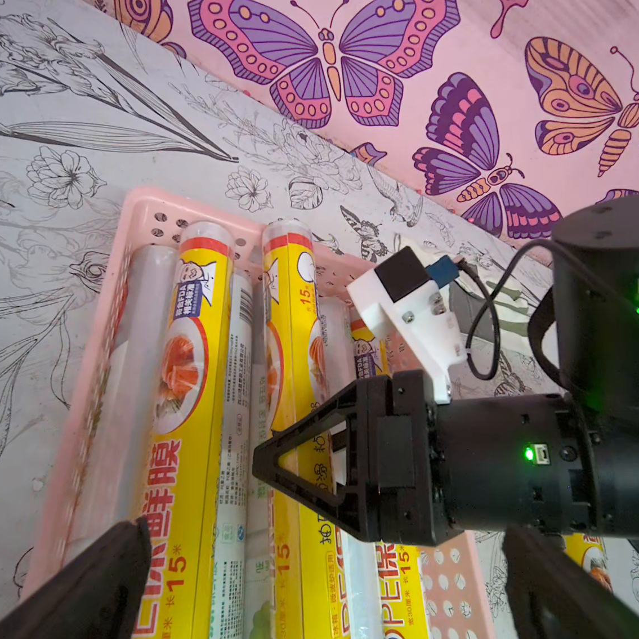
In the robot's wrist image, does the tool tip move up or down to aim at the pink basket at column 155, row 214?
Up
